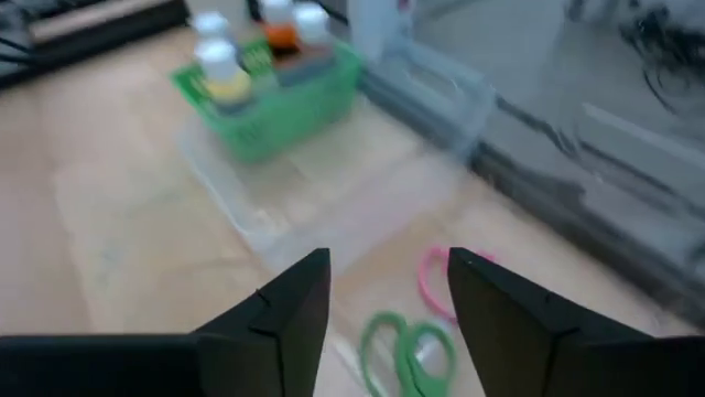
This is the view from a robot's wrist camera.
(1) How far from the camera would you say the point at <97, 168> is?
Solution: 33.8cm
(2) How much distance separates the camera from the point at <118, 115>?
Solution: 39.0cm
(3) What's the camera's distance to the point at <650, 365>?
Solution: 4.2cm
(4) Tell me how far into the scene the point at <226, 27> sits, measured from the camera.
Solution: 29.6cm
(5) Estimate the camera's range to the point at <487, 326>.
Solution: 8.1cm
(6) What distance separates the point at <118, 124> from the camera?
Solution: 38.0cm
